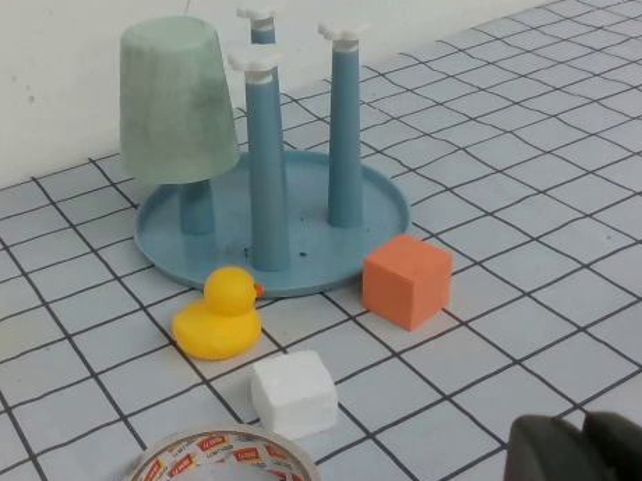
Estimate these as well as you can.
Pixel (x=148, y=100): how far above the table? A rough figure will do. 11 centimeters
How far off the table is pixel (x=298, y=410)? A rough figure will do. 2 centimeters
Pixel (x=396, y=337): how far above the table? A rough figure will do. 0 centimeters
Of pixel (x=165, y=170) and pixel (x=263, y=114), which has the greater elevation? pixel (x=263, y=114)
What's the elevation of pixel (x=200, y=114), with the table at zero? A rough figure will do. 10 centimeters
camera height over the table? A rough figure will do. 31 centimeters
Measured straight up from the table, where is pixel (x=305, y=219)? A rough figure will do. 0 centimeters
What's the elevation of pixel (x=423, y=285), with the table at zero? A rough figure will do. 3 centimeters
